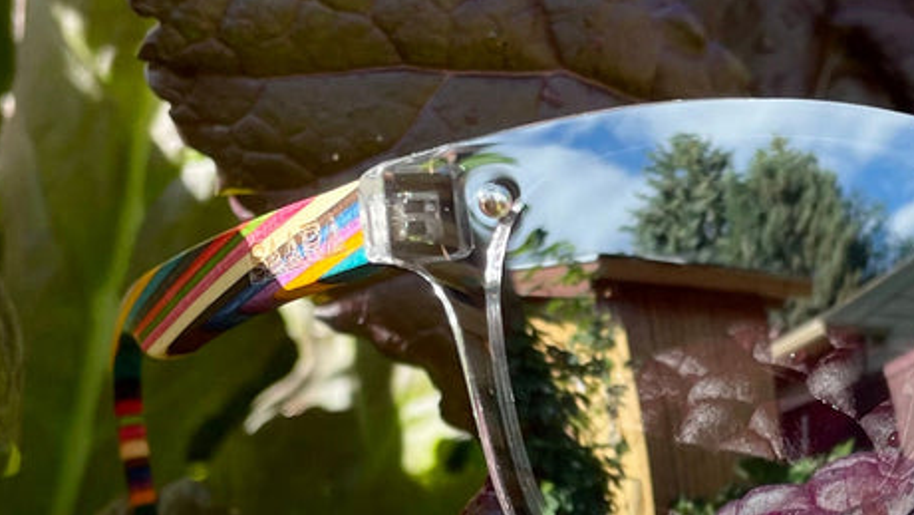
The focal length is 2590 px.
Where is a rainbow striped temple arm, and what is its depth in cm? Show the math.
Location: (225, 303)
Edges: (118, 410), (356, 183)
Span in pixels = sqrt((356 - 118)**2 + (410 - 183)**2) = 329 px
True span ~ 4.1 cm
Depth = focal length * true span / span in pixels = 2590 * 4.1 / 329 = 32.3 cm
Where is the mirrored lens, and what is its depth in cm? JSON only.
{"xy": [736, 315], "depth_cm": 32.9}
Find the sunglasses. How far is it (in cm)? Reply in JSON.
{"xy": [871, 293], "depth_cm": 33.8}
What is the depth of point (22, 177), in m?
0.42
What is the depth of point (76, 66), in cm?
41.9
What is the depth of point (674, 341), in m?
0.33
